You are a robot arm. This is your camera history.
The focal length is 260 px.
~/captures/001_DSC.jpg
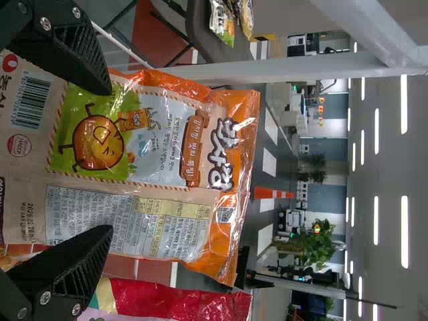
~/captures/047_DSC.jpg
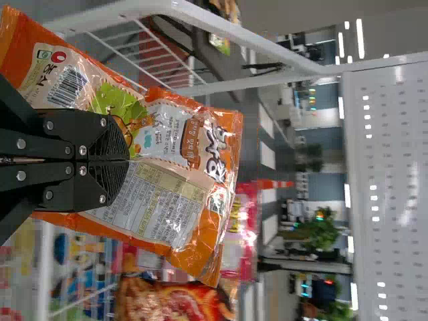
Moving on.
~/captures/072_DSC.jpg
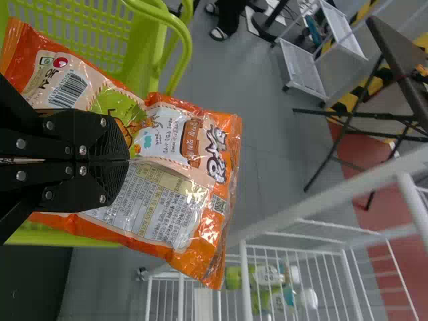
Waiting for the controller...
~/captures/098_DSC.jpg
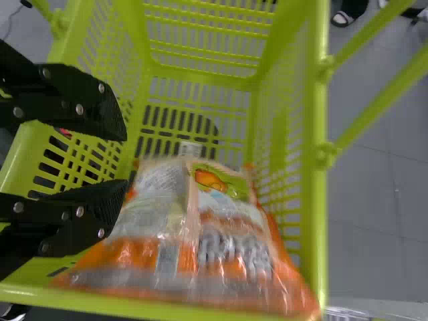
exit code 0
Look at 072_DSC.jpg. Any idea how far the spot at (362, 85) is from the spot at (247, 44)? 896 mm.
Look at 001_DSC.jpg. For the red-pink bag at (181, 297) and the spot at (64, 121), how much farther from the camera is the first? 60 mm.
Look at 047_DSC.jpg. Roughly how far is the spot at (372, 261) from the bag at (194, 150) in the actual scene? 355 mm.
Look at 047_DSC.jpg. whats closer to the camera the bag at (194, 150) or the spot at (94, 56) The bag at (194, 150).
